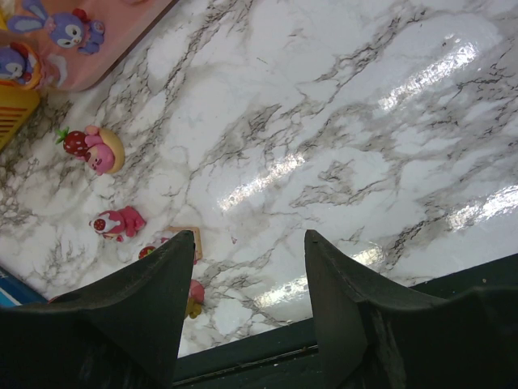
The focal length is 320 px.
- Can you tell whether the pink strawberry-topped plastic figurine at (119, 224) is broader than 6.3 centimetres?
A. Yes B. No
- B
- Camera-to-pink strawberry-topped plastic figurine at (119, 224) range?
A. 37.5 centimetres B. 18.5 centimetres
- A
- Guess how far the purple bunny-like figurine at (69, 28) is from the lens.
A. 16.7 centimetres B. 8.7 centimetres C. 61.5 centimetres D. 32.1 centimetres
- D
